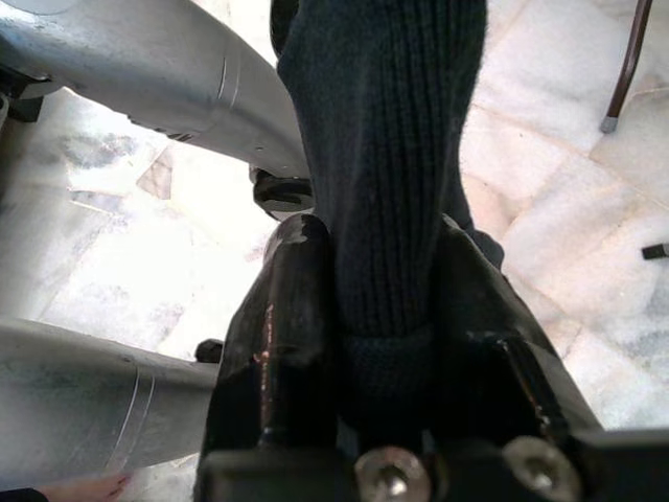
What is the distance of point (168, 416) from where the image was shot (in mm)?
293

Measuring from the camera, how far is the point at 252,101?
29.1 centimetres

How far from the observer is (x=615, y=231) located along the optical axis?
2.431ft

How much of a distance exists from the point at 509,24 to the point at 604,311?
61.0 centimetres

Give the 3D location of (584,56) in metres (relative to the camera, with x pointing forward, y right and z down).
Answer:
(0.836, 0.503, -0.375)

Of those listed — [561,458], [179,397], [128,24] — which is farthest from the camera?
[179,397]

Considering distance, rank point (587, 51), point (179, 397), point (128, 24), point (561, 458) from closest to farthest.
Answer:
point (561, 458) < point (128, 24) < point (179, 397) < point (587, 51)

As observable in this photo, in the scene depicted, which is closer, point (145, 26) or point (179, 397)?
point (145, 26)

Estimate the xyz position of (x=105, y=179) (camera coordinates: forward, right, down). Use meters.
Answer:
(0.966, -0.525, -0.150)

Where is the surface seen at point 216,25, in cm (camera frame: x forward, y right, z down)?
(27.0, -7.5, -14.1)

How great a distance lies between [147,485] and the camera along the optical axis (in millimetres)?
814

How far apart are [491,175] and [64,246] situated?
936 mm

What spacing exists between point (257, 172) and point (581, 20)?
84.0 cm

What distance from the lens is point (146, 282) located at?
34.38 inches

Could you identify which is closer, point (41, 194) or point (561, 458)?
point (561, 458)

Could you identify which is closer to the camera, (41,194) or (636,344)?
(636,344)

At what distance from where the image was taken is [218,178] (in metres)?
0.89

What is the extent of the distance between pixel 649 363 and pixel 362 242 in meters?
0.83

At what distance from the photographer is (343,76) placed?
6.6cm

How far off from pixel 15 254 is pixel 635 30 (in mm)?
1343

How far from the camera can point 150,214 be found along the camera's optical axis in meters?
0.91

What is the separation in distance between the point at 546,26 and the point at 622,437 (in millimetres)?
1022

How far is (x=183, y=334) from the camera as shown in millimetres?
825
